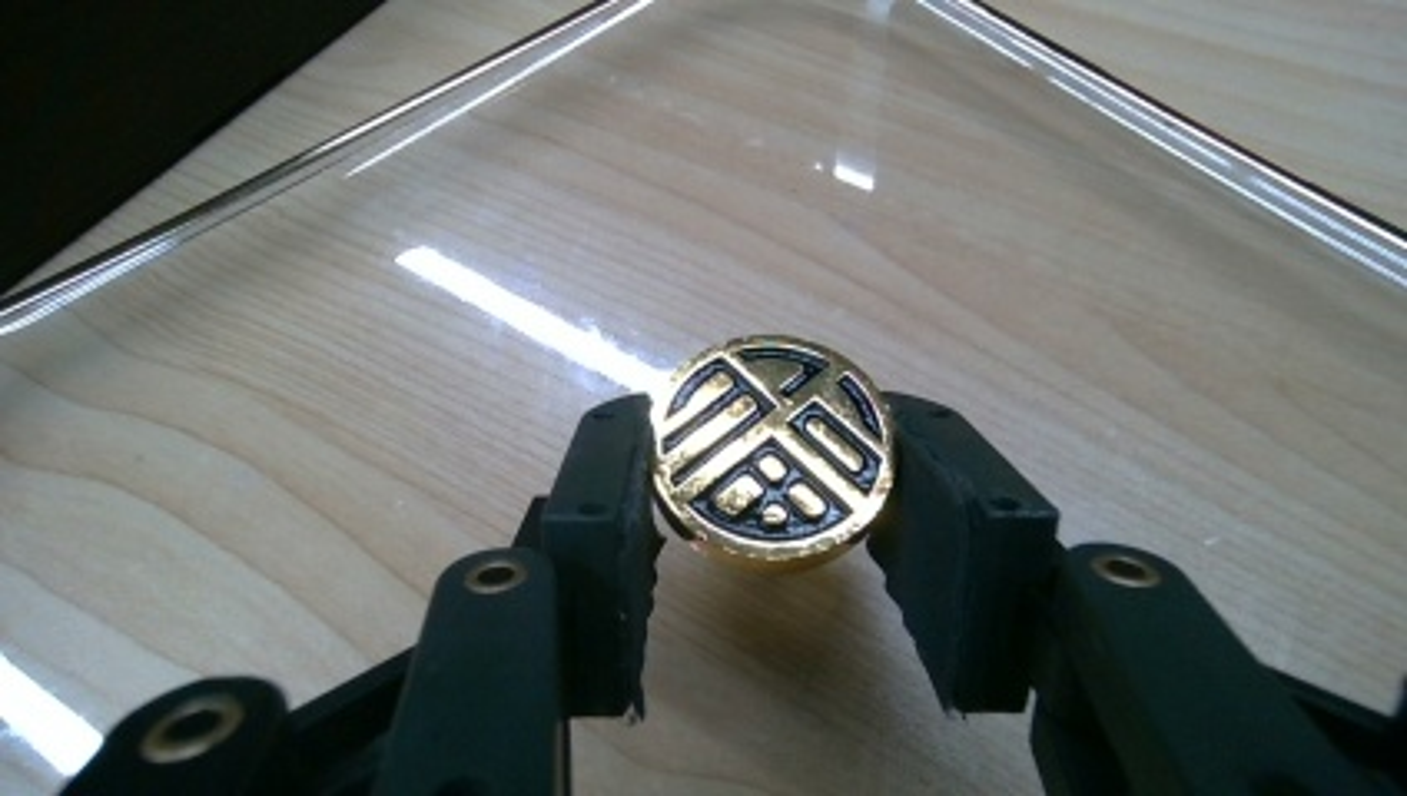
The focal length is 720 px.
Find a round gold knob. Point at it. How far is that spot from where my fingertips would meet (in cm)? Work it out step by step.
Where the fingertips would meet: at (759, 439), depth ≈ 11.2 cm
Round gold knob: at (768, 412), depth ≈ 9.0 cm
Forward = object depth - fingertip depth = 9.0 - 11.2 = -2.2 cm
Right of the fingertips ≈ -0.1 cm
Down from the fingertips ≈ -0.5 cm
Distance = √(forward² + right² + down²) = √((-2.2)² + (-0.1)² + (-0.5)²) = 2.3 cm
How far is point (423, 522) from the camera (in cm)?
12.9
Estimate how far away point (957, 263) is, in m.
0.155
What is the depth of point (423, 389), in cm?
14.3
